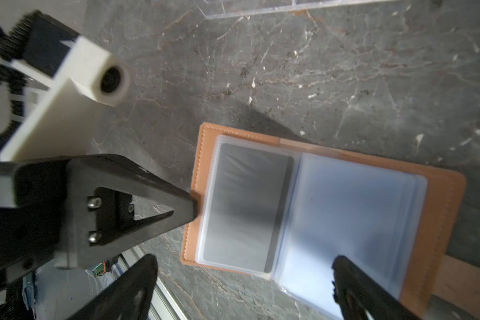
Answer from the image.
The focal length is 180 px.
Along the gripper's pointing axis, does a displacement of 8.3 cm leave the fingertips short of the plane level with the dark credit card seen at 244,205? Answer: No.
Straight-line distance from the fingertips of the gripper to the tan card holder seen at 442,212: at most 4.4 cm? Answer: No.
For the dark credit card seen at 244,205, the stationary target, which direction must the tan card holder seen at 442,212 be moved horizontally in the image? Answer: left
